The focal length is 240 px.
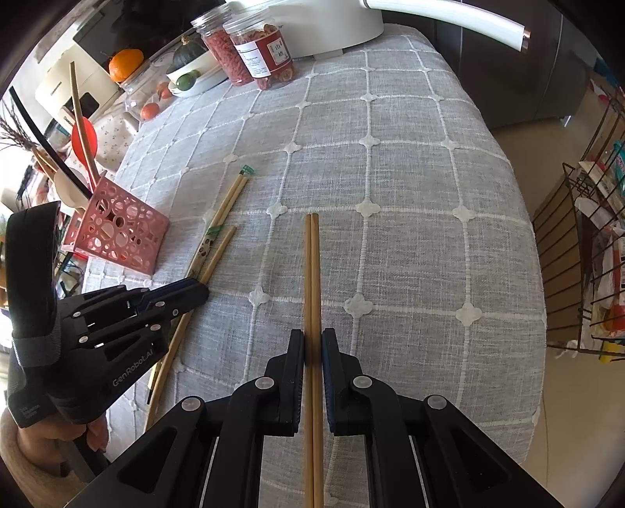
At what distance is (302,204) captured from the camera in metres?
0.18

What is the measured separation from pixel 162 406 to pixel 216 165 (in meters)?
0.25

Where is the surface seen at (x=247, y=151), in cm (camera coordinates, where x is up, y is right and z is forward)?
(12.8, -6.9, 21.9)

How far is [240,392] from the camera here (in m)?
0.07

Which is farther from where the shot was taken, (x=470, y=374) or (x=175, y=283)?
(x=175, y=283)

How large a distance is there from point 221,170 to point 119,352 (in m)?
0.20

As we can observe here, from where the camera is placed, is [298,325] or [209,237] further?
[209,237]

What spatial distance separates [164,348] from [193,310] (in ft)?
0.24

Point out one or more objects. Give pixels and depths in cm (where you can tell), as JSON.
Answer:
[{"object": "single stick", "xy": [220, 250], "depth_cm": 18.7}, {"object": "white appliance", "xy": [332, 23]}, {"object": "holder", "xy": [116, 231], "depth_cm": 16.5}]

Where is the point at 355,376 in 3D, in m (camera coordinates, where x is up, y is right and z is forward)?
(-0.037, 0.015, 0.081)

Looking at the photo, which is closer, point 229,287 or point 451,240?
point 451,240

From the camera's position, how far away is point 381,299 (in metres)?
0.14

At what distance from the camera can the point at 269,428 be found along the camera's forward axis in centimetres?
6.4

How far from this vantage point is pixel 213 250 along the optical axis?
0.634 feet

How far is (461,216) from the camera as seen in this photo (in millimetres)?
142

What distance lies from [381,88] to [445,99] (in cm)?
6.9

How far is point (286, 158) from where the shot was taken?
200 millimetres

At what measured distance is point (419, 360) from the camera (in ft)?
0.42
